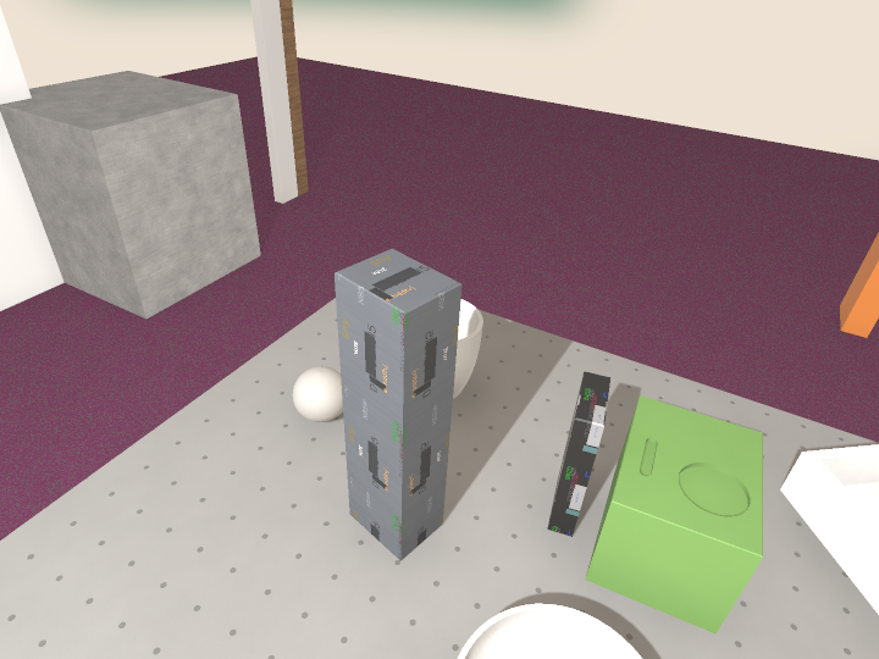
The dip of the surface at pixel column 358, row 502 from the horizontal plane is 90°.
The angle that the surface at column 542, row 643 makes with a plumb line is 54°.
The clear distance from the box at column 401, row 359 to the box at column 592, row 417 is 0.07 m.
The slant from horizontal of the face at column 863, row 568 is 90°.
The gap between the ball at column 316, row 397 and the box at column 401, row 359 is 0.07 m.
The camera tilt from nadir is 55°.
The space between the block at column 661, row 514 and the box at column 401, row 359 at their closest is 0.09 m.
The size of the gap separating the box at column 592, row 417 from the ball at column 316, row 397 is 0.17 m.
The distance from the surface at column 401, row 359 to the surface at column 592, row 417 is 0.12 m.
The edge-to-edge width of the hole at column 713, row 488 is 0.04 m.
